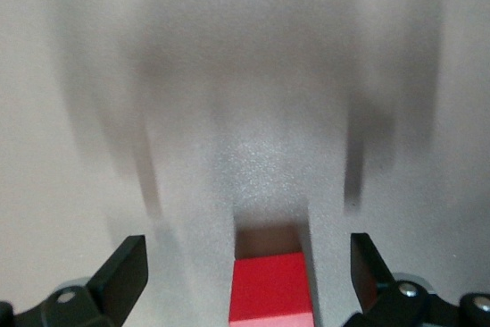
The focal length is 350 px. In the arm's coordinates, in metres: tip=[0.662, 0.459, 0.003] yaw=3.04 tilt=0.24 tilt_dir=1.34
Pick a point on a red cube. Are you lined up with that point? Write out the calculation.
Red cube: pixel (268, 287)
Where the gripper would land: (249, 233)
Error right in the picture ≈ 0.010 m
Error up in the picture ≈ -0.010 m
Picture right, in the arm's axes = (cos(yaw), sin(yaw)) = (cos(3.04), sin(3.04)) = (-0.995, 0.101)
Picture up, in the arm's axes = (-sin(yaw), cos(yaw)) = (-0.101, -0.995)
Move = error right · picture right + error up · picture up = 0.010 · (-0.995, 0.101) + (-0.010) · (-0.101, -0.995) = (-0.009, 0.011) m
Target = tip + move = (0.662, 0.459) + (-0.009, 0.011) = (0.653, 0.470) m
Distance to move = √((-0.009)² + 0.011²) = 0.014 m
Lined up (within 0.02 m)? 0.014 < 0.02, so yes
